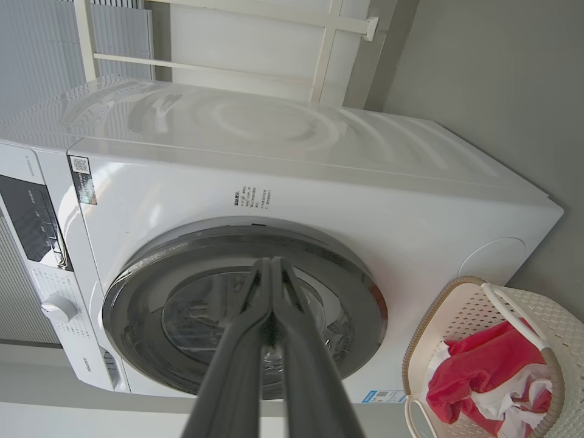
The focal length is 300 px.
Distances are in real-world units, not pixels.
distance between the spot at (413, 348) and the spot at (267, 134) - 0.50 m
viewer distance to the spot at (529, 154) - 0.58 m
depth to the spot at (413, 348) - 0.60 m
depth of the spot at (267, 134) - 0.54 m
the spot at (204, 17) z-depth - 1.18 m
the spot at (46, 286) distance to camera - 0.46 m
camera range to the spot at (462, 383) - 0.44 m
